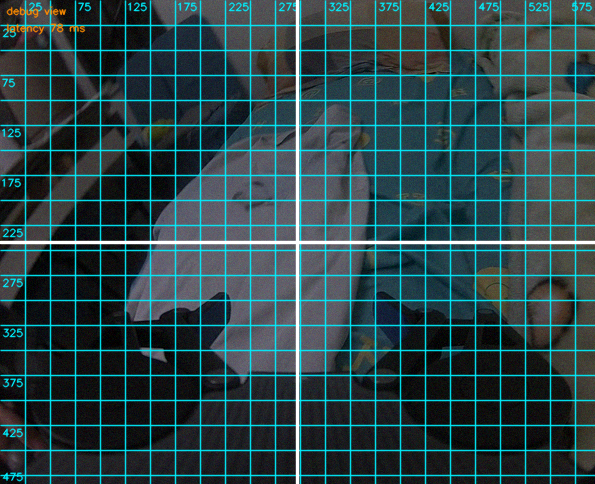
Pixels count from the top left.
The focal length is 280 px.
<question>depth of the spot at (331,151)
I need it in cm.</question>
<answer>Roughly 45.4 cm</answer>
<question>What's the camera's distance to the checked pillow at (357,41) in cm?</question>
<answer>Roughly 81.3 cm</answer>
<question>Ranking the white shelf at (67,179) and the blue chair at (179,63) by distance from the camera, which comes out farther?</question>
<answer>The blue chair</answer>
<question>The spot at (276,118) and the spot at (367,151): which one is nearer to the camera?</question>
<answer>The spot at (367,151)</answer>
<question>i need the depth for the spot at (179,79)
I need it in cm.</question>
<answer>Roughly 122.0 cm</answer>
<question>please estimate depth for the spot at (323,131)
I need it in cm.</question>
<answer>Roughly 48.2 cm</answer>
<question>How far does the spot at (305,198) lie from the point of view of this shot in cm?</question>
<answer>Roughly 38.9 cm</answer>
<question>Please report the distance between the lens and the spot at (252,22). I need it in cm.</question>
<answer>Roughly 103.2 cm</answer>
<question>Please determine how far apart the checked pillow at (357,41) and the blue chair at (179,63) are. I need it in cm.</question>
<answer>Roughly 94.3 cm</answer>
